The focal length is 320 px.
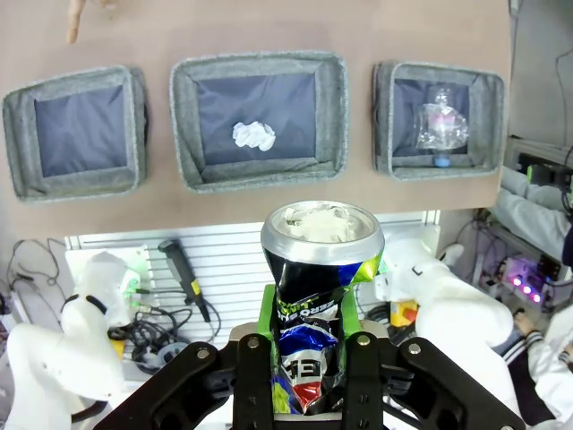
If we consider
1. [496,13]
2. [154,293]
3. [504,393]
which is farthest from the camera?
[154,293]

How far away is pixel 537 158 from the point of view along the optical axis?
1.365 metres

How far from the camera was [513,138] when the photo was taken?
1.587 metres

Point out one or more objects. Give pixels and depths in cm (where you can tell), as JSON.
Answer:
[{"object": "dark printed can", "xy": [318, 287], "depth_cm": 12.1}, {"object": "clear pink-labelled bottle", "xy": [438, 125]}]

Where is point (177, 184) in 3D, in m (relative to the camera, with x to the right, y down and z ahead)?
(-0.215, -0.066, 0.593)

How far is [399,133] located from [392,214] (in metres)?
0.291

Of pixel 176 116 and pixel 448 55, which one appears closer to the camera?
pixel 176 116

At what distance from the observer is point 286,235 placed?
122mm

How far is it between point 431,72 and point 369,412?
652mm

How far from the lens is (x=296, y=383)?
0.374 feet

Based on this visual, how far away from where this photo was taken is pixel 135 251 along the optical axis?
76.6 cm

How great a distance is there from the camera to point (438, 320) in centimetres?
55.5

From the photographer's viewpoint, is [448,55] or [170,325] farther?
[170,325]

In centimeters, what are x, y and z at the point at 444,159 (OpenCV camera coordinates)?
(32.1, -12.5, 61.9)

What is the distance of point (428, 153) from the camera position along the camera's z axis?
0.643m

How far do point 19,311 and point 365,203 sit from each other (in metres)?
2.177

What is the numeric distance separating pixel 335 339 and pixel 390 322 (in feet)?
3.044

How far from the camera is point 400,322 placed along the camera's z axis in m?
0.919
